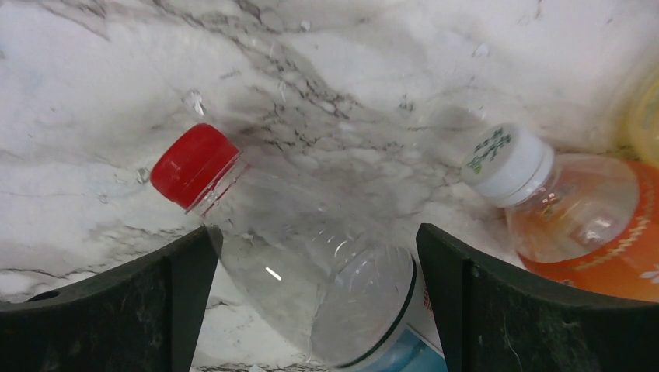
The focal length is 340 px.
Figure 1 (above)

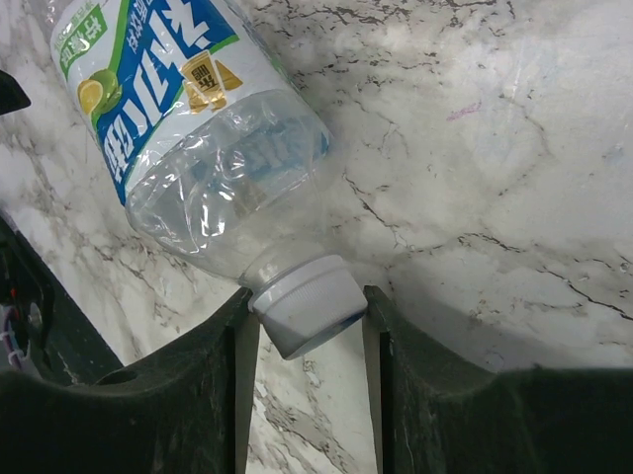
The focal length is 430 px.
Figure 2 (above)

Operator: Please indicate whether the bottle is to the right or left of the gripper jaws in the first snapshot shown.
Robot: right
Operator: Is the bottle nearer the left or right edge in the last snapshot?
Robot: left
